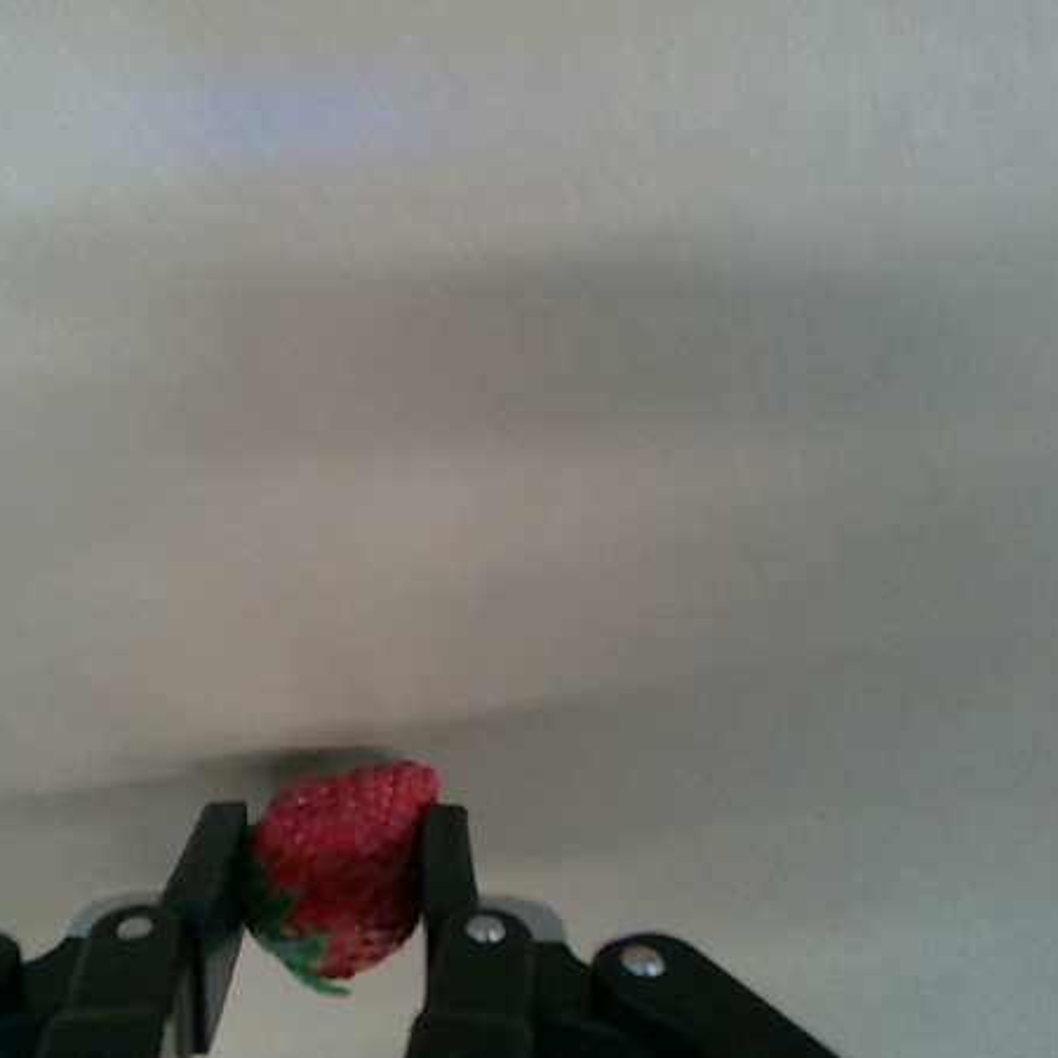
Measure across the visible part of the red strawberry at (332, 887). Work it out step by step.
Physical size ≈ 3.4 cm
Edges: (319, 988), (349, 771)
Apparent size = √((349 - 319)² + (988 - 771)²) = 219 px
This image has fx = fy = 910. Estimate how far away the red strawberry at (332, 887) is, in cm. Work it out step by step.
Depth = focal length × physical size / apparent size = 910 × 3.4 / 219 = 14.1 cm
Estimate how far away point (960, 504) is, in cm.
16.1
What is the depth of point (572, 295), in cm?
14.6
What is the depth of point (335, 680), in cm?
16.4
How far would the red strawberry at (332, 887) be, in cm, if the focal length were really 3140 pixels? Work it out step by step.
Depth = focal length × physical size / apparent size = 3140 × 3.4 / 219 = 48.7 cm
